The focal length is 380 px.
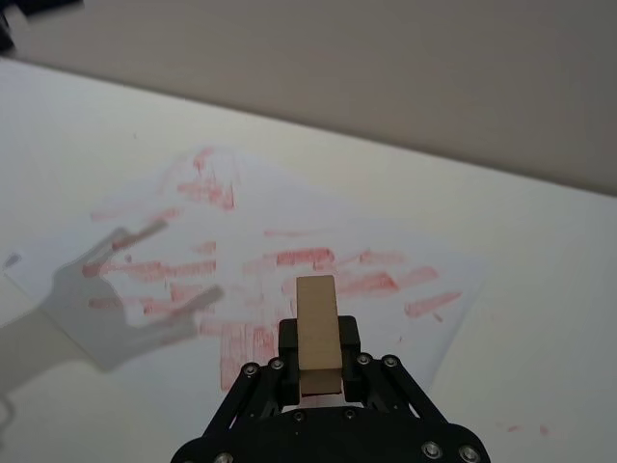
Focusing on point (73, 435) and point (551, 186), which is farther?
point (551, 186)

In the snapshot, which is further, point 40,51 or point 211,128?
point 40,51

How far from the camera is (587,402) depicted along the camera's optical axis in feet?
0.68

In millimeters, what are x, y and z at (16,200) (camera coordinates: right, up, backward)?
(-242, 26, -309)

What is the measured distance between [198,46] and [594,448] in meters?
0.47

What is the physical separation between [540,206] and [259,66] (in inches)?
11.92

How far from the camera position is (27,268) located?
263 mm

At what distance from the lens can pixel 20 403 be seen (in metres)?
0.20

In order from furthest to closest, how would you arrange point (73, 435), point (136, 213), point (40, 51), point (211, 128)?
point (40, 51)
point (211, 128)
point (136, 213)
point (73, 435)

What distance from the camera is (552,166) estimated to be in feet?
1.15

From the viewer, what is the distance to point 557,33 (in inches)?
11.22

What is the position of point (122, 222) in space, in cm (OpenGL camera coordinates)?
(-14.6, 0.7, -29.3)

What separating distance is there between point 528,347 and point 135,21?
0.49m

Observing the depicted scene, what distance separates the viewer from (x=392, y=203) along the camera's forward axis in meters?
0.32

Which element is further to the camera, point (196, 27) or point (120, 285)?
point (196, 27)

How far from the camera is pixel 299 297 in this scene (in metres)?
0.17

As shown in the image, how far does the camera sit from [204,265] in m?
0.27

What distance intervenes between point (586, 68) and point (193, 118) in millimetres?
357

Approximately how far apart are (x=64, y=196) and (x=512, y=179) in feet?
1.28

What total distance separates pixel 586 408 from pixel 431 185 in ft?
0.63

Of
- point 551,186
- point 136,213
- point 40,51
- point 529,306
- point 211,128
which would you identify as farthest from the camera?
point 40,51

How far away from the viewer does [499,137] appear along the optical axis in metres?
0.35

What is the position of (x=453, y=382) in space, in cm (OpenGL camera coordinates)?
(8.1, -8.5, -21.3)
